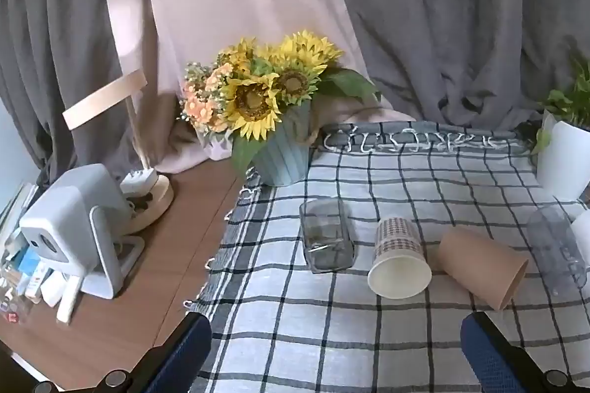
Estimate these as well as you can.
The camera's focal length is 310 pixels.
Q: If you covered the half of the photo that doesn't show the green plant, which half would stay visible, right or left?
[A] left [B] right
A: [B] right
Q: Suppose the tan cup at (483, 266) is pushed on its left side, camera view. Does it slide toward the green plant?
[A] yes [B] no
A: [A] yes
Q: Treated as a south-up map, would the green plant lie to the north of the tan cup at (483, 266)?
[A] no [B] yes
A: [A] no
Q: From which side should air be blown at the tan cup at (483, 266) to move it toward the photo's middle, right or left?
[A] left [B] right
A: [B] right
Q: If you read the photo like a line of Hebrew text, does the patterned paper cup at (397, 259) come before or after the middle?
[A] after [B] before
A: [B] before
